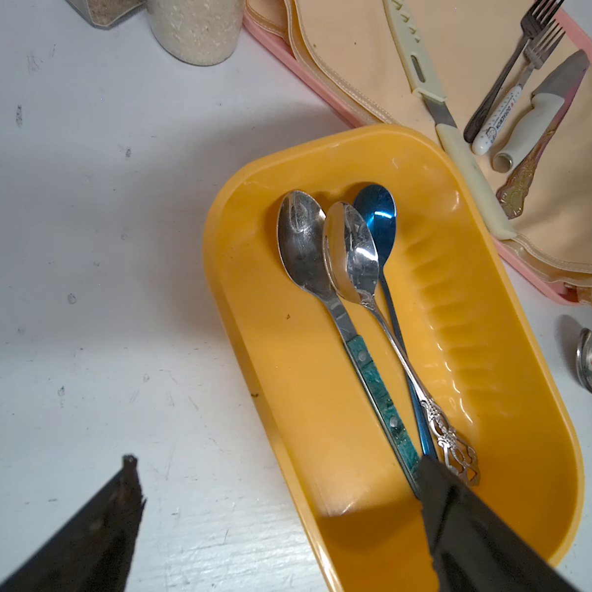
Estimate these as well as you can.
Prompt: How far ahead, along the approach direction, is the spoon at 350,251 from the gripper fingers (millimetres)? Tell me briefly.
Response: Around 130 mm to go.

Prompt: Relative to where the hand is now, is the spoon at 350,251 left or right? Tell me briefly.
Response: Easy: right.

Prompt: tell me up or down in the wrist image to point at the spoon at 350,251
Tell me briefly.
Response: Go up.

